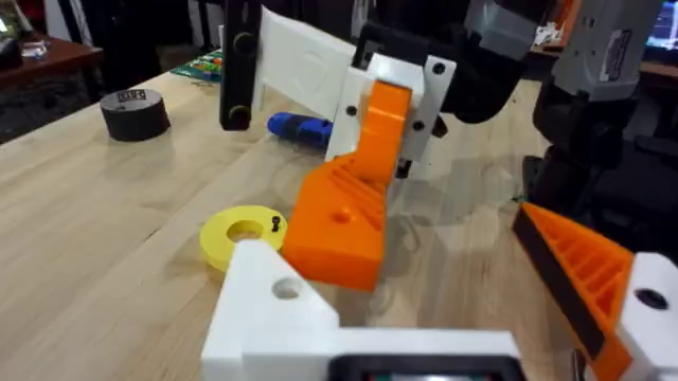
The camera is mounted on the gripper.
How far off is the holder at pixel x=278, y=307 from whoever took this picture? Reply in plain English.
The camera is 13.5 cm from the holder at pixel x=278, y=307.
Who's farther from the camera here, the point at x=612, y=199 or the point at x=198, y=21? Reply in plain English.
The point at x=198, y=21, by depth.
Using depth, how far is the blue screwdriver at pixel x=302, y=126 from the holder at pixel x=278, y=307? Reply in plain English.
I get 44.4 cm.
Please tell me the depth of the blue screwdriver at pixel x=302, y=126 as seen from the camera. Reply in plain English.
Roughly 55.6 cm from the viewpoint.
From the point at x=416, y=314, how far is the point at x=479, y=228? Reply in plain English.
My estimate is 15.4 cm.
I'd like to know which is nearer the camera: the point at x=54, y=84 or the point at x=238, y=38. Reply in plain English.
The point at x=238, y=38 sits closer.
So how far away from us is the point at x=376, y=44 in this picture? Reply in plain English.
25.7 cm or so.
